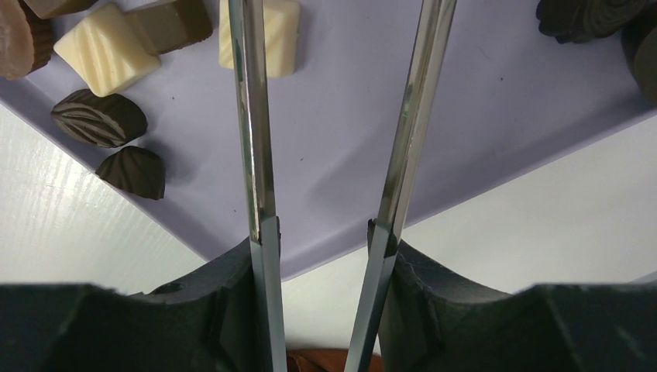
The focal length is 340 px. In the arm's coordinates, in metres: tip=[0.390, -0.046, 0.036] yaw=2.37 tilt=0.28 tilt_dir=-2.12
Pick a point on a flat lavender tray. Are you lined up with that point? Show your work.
Flat lavender tray: at (480, 93)
Going straight down, the gripper lands at: (326, 192)
Error right in the picture ≈ 0.062 m
Error up in the picture ≈ 0.054 m
Picture right, in the arm's axes = (cos(yaw), sin(yaw)) = (cos(2.37), sin(2.37)) = (-0.717, 0.697)
Picture up, in the arm's axes = (-sin(yaw), cos(yaw)) = (-0.697, -0.717)
Move = error right × picture right + error up × picture up = 0.062 × (-0.717, 0.697) + 0.054 × (-0.697, -0.717) = (-0.082, 0.004) m
New position = tip + move = (0.390, -0.046) + (-0.082, 0.004) = (0.308, -0.042) m
Distance to move = √((-0.082)² + 0.004²) = 0.082 m
Lined up (within 0.02 m)? 0.082 ≥ 0.02, so no
